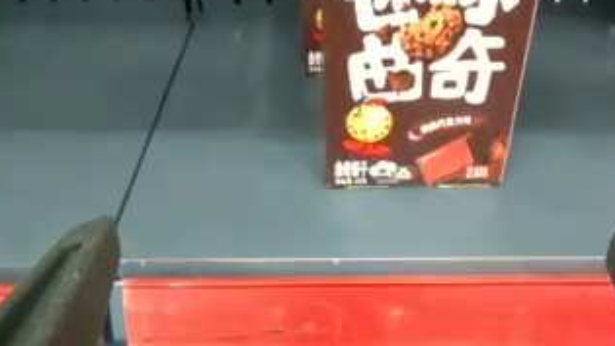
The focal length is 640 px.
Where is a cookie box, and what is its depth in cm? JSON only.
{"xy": [424, 43], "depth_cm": 27.7}
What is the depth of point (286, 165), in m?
0.346
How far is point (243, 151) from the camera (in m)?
0.357
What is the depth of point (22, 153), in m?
0.360
